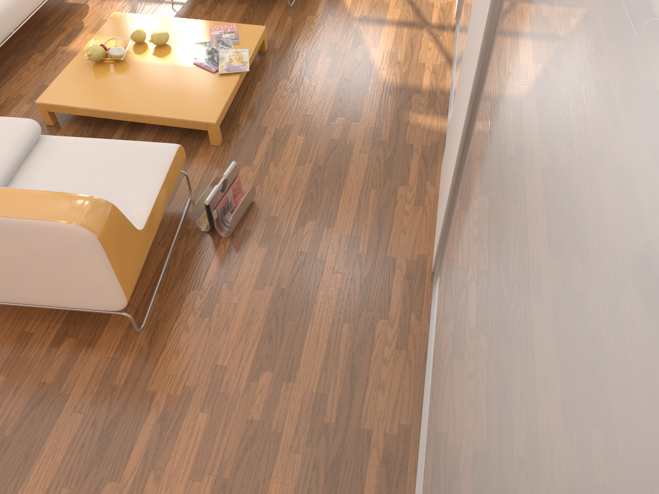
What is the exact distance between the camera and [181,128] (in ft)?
10.2

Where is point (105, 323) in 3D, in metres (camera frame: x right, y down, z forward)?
(-0.90, 0.31, 2.30)

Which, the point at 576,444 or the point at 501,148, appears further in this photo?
the point at 501,148

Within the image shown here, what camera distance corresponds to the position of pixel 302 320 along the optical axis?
2305 millimetres

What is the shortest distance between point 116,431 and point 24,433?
323 mm

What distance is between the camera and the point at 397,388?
83.0 inches

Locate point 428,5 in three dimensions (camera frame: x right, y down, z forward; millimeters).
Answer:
(702, -1707, 4032)

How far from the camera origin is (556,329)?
58 centimetres

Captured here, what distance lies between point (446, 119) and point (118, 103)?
178 cm

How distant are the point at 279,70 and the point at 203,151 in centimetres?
85

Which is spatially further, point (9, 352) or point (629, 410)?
point (9, 352)

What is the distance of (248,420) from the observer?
6.64ft

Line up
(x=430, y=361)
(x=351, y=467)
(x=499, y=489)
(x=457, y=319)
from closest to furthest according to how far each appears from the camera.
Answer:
(x=499, y=489) → (x=457, y=319) → (x=351, y=467) → (x=430, y=361)

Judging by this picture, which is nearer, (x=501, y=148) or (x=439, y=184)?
(x=501, y=148)

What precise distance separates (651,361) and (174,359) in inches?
79.7

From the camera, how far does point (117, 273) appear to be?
1.96m

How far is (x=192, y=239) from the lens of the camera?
259cm

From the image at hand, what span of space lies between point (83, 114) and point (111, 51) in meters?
0.47

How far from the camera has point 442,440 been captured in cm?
141

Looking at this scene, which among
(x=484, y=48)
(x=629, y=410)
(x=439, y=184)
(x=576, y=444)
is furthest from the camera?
(x=439, y=184)

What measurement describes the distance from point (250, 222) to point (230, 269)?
0.29 m

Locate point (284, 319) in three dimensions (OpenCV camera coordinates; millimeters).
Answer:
(-183, 293, 2306)

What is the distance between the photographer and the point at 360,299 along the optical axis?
2371 millimetres
